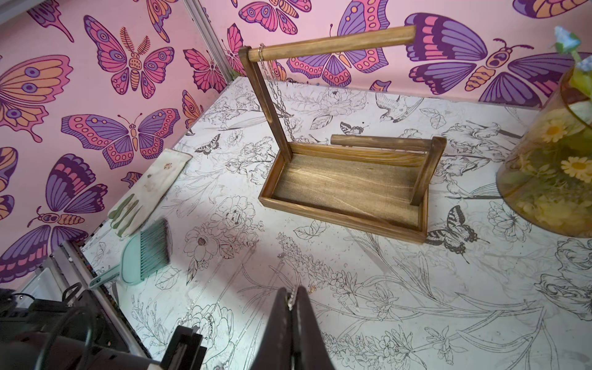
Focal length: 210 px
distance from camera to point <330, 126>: 54 centimetres
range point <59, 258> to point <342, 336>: 73 centimetres
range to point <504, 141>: 39 centimetres
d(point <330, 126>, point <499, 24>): 34 centimetres
